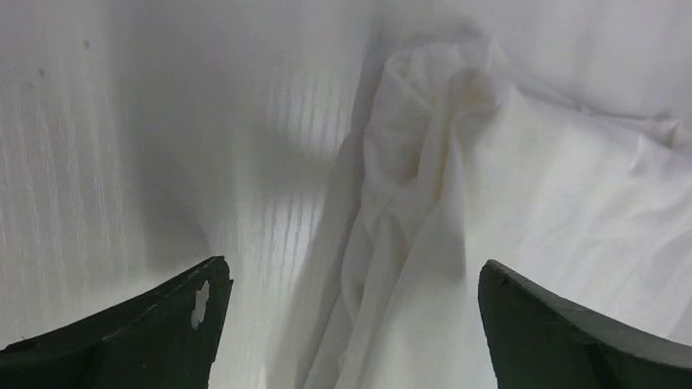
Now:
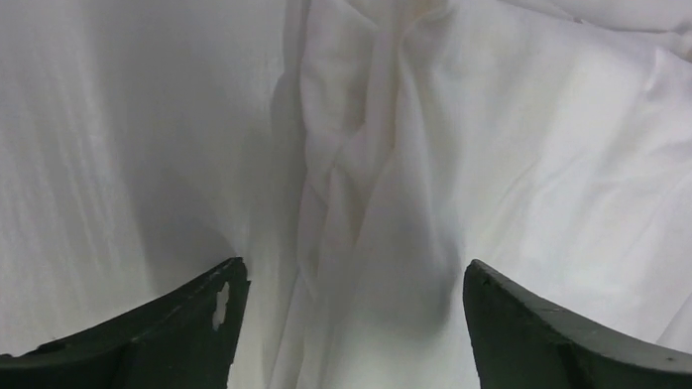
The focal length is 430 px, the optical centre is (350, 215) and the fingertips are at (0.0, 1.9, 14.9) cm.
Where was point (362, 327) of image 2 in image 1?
[395, 347]
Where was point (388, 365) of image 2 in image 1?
[413, 381]
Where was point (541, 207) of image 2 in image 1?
[542, 257]
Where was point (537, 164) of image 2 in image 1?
[541, 221]
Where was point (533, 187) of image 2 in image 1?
[537, 240]
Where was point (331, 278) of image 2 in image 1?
[370, 305]
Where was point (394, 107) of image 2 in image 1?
[438, 170]
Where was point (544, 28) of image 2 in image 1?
[558, 117]
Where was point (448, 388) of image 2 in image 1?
out of view
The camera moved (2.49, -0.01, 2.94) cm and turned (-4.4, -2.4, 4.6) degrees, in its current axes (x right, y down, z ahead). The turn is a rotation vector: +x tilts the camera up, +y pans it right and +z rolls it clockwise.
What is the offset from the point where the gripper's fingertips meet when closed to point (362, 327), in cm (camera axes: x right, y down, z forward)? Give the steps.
Match in image 1: (395, 347)
Lens distortion: small
Corrected for the turn = (395, 347) rotated by (4.4, 2.4, -4.6) degrees = (421, 308)
Parallax in x = 421 - 362 = 59 px
Pixels from centre = 421 - 350 = 71 px
Depth = (focal length × move right - pixels from centre × move ahead) / parallax = (430 × 2.49 - 71 × 2.94) / 59 = (1070.7 - 208.74) / 59 = 861.96 / 59 = 14.6 cm
Right of the camera = (x - centre x) × depth / focal length = (362 - 350) × 14.6 / 430 = 0.4 cm
Down from the camera = (y - centre y) × depth / focal length = (327 - 215) × 14.6 / 430 = 3.8 cm
From the fingertips = (right, down, depth) - fingertips = (0.4, 3.8, 14.6) - (0.0, 1.9, 14.9) = (0.4, 1.9, -0.3) cm
Between the fingers? yes
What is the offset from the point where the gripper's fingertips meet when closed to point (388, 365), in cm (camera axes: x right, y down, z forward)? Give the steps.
Match in image 1: (413, 381)
Lens distortion: small
Corrected for the turn = (413, 381) rotated by (4.4, 2.4, -4.6) degrees = (441, 339)
Parallax in x = 441 - 388 = 53 px
Pixels from centre = 441 - 350 = 91 px
Depth = (focal length × move right - pixels from centre × move ahead) / parallax = (430 × 2.49 - 91 × 2.94) / 53 = (1070.7 - 267.54) / 53 = 803.16 / 53 = 15.2 cm
Right of the camera = (x - centre x) × depth / focal length = (388 - 350) × 15.2 / 430 = 1.3 cm
Down from the camera = (y - centre y) × depth / focal length = (365 - 215) × 15.2 / 430 = 5.3 cm
From the fingertips = (right, down, depth) - fingertips = (1.3, 5.3, 15.2) - (0.0, 1.9, 14.9) = (1.3, 3.4, 0.3) cm
Between the fingers? no
